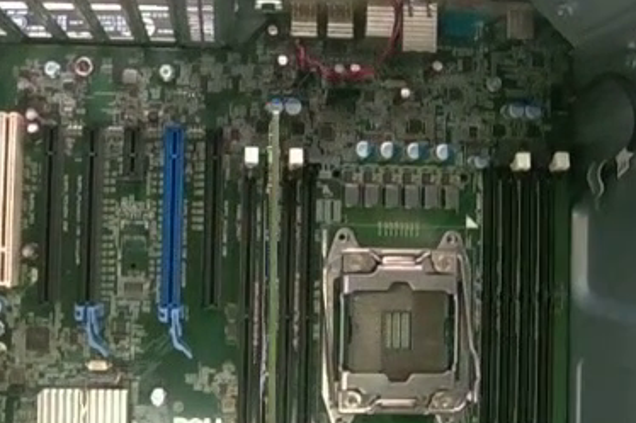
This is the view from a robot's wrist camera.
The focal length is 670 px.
Checking: how far is the motherboard at (213, 243) from my camera right now?
A) 13.2in
B) 24.3in
Answer:
A
Hey, how wide's the CPU socket?
A) 4.3in
B) 6.1in
C) 3.0in
D) 2.1in
Answer:
C
Camera distance of the CPU socket?
A) 13.4in
B) 29.0in
C) 6.2in
Answer:
A
